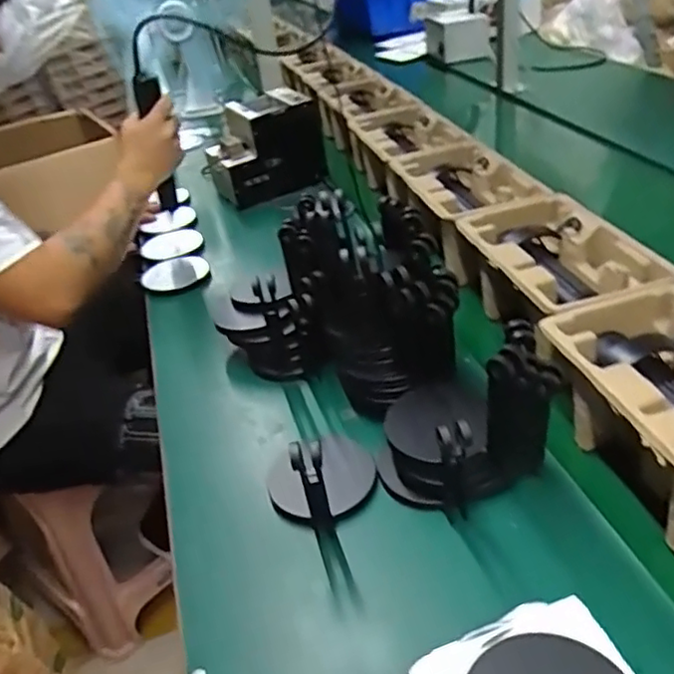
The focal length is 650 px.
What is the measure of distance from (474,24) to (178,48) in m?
0.73

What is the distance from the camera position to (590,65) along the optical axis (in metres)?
1.51

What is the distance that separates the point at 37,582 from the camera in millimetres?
1243

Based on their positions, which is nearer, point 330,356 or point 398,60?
point 330,356

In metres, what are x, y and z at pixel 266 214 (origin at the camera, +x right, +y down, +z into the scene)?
(-0.121, -0.211, 1.124)

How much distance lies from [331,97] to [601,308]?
0.88m

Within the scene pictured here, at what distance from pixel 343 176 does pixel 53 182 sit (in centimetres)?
57.8

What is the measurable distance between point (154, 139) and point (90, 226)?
0.17m

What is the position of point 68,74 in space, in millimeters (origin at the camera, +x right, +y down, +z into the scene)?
(-903, -884, 2210)

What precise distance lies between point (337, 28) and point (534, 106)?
1.06 meters

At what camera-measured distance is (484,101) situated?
1784mm

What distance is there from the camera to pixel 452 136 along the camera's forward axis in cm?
100.4

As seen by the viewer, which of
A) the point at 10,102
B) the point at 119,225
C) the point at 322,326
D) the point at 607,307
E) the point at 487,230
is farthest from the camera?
the point at 10,102

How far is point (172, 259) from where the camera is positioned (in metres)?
1.01

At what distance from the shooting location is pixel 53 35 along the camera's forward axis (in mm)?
2077

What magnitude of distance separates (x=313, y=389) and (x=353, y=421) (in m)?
0.08

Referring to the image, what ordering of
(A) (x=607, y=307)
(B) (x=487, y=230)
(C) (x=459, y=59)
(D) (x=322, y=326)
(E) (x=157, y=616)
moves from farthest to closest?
(C) (x=459, y=59)
(E) (x=157, y=616)
(B) (x=487, y=230)
(D) (x=322, y=326)
(A) (x=607, y=307)

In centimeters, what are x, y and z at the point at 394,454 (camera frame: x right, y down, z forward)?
(5.1, 10.4, 57.2)

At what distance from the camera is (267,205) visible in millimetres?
1148

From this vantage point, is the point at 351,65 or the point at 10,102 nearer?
the point at 351,65

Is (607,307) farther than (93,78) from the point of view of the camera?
No

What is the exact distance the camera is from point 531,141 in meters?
1.63

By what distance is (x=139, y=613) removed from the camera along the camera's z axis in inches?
50.38
